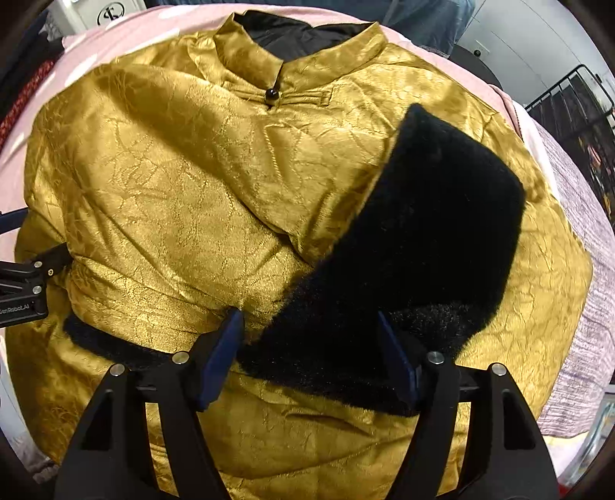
[INFO] proximity winner the surface at (328, 311) vs the surface at (185, 382): the surface at (185, 382)
[INFO] depth of the surface at (323, 200): 13 centimetres
[INFO] the surface at (346, 455) distance from lens: 11 centimetres
[INFO] distance from camera to the surface at (291, 350): 11 centimetres
[INFO] depth to the surface at (146, 348): 11 centimetres
